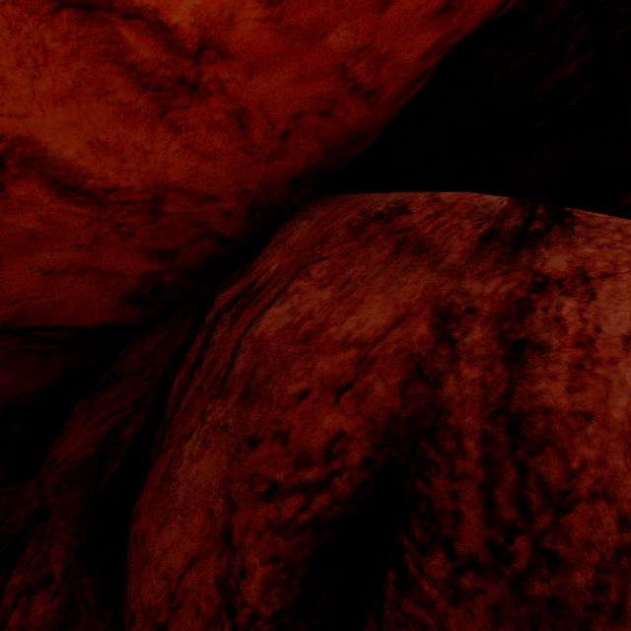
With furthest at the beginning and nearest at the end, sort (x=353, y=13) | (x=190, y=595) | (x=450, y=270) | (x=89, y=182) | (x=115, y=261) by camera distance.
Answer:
(x=115, y=261)
(x=89, y=182)
(x=353, y=13)
(x=450, y=270)
(x=190, y=595)

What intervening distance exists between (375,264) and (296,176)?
185 cm

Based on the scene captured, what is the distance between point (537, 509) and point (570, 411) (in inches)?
17.3

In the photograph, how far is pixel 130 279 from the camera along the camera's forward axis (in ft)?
11.8

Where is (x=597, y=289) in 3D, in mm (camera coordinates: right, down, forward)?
(1628, -151, 1818)

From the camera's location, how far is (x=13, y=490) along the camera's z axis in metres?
8.75

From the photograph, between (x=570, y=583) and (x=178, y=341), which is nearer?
(x=570, y=583)

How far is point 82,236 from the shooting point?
10.1 ft

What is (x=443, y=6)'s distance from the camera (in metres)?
2.60

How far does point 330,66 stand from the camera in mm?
2760

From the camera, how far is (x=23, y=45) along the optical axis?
77.4 inches

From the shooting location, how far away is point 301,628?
5.20ft

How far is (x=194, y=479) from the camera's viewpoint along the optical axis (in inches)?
77.0

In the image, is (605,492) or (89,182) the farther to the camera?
(89,182)

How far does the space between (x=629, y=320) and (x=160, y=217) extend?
147 inches

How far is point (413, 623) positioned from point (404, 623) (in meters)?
0.04

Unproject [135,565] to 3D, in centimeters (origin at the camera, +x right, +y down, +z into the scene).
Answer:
(-111, 154, 194)

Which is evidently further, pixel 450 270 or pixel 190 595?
pixel 450 270

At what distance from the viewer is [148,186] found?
2.90 metres

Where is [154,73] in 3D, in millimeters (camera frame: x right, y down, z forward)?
(-1180, -1771, 2309)

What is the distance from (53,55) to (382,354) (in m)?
2.82

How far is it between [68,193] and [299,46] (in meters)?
2.27

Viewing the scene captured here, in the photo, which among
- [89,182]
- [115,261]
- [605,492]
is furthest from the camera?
[115,261]
